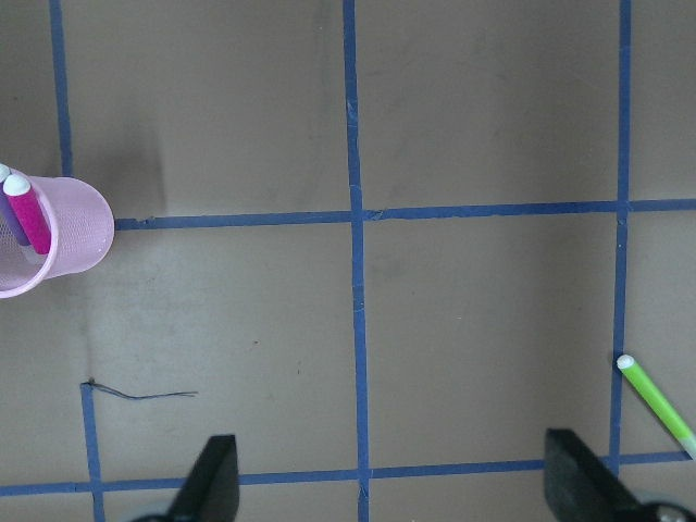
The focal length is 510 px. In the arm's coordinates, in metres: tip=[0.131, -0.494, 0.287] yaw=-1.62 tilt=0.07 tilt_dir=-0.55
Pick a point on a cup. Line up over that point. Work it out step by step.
Cup: at (76, 233)
Going straight down, the gripper lands at: (353, 309)
Offset right in the image ~ -0.203 m
Offset up in the image ~ 0.073 m
Image right, in the arm's axes = (cos(yaw), sin(yaw)) = (cos(-1.62), sin(-1.62)) = (-0.049, -0.999)
Image up, in the arm's axes = (-sin(yaw), cos(yaw)) = (0.999, -0.049)
Move = offset right * image right + offset up * image up = -0.203 * (-0.049, -0.999) + 0.073 * (0.999, -0.049) = (0.083, 0.199) m
Target = tip + move = (0.131, -0.494) + (0.083, 0.199) = (0.214, -0.295) m
Length of the move = sqrt(0.083**2 + 0.199**2) = 0.216 m
Already lined up (within 0.02 m)? 0.216 >= 0.02, so no
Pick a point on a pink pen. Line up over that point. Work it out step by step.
Pink pen: at (27, 218)
Going straight down, the gripper lands at: (353, 309)
Offset right in the image ~ -0.223 m
Offset up in the image ~ 0.083 m
Image right, in the arm's axes = (cos(yaw), sin(yaw)) = (cos(-1.62), sin(-1.62)) = (-0.049, -0.999)
Image up, in the arm's axes = (-sin(yaw), cos(yaw)) = (0.999, -0.049)
Move = offset right * image right + offset up * image up = -0.223 * (-0.049, -0.999) + 0.083 * (0.999, -0.049) = (0.094, 0.219) m
Target = tip + move = (0.131, -0.494) + (0.094, 0.219) = (0.225, -0.275) m
Length of the move = sqrt(0.094**2 + 0.219**2) = 0.238 m
Already lined up (within 0.02 m)? 0.238 >= 0.02, so no
